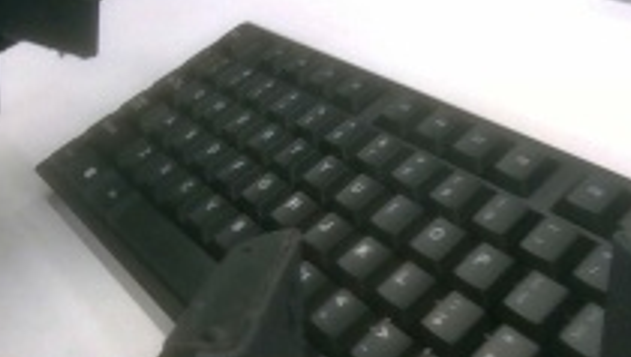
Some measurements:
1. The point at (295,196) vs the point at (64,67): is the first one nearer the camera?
Yes
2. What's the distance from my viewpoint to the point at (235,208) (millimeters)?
About 251 millimeters
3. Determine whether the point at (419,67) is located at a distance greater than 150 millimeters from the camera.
Yes
